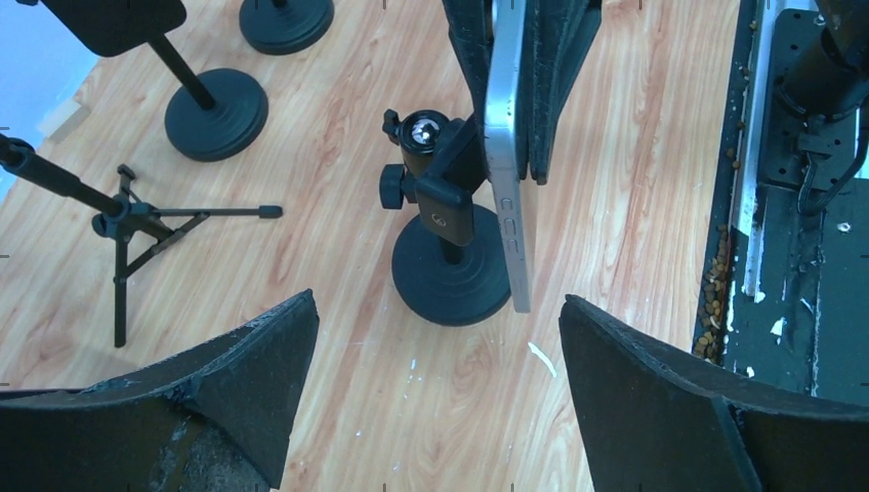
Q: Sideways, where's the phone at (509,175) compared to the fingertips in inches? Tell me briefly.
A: Estimate: 0.8 inches right.
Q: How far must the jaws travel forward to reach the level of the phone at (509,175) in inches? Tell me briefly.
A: 0.6 inches from the fingertips.
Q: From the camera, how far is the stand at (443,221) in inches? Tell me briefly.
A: 7.3 inches or so.
